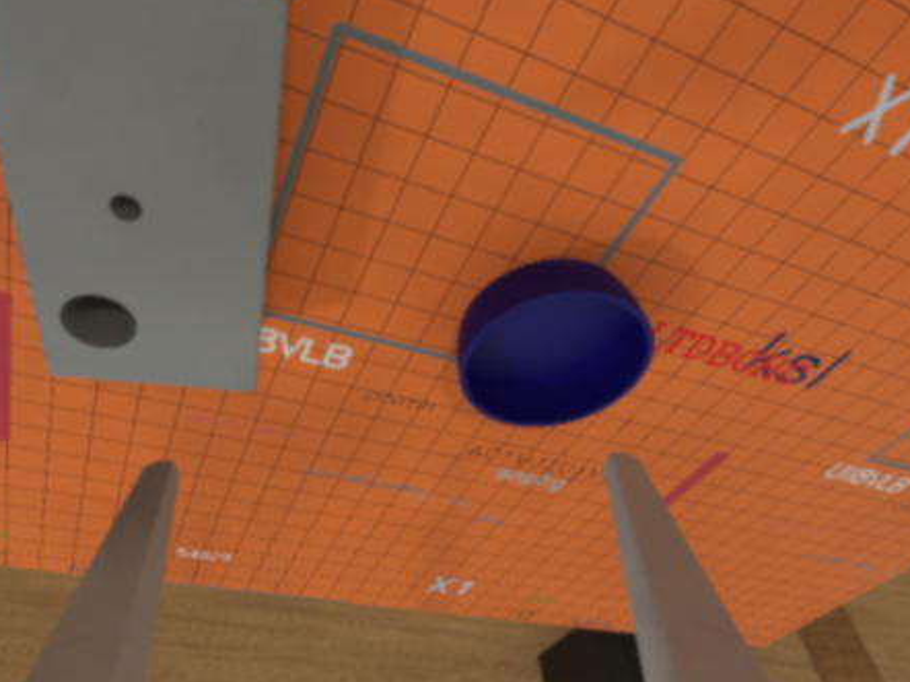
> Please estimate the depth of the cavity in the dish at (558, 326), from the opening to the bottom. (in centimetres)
1.3 centimetres
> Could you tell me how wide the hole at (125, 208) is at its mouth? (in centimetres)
0.6 centimetres
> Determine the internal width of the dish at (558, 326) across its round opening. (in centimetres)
5.2 centimetres
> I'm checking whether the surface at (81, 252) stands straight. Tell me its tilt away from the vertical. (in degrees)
90°
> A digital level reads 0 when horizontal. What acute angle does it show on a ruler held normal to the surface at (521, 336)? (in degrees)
90°
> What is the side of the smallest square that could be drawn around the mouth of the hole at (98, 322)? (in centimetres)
1.7 centimetres
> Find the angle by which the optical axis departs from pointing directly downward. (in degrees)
45°
